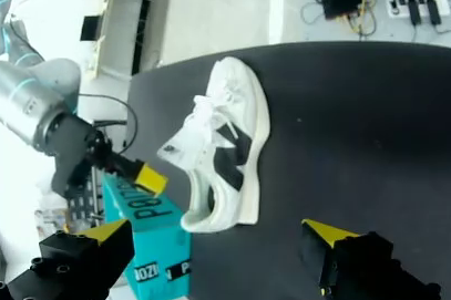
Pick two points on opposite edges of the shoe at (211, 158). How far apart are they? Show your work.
Actual size ≈ 28.3 cm
Opposite edges: (201, 232), (225, 57)
Size in the image = √((225 − 201)² + (232 − 57)²) = 177 px
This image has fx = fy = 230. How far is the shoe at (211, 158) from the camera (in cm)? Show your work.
Distance = focal length × actual size ÷ size in the image = 230 × 28.3 ÷ 177 = 36.8 cm
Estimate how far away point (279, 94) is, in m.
0.346
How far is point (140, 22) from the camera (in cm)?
306.0
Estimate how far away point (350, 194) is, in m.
0.253
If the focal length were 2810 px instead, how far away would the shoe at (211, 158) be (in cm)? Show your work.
Distance = focal length × actual size ÷ size in the image = 2810 × 28.3 ÷ 177 = 449.3 cm
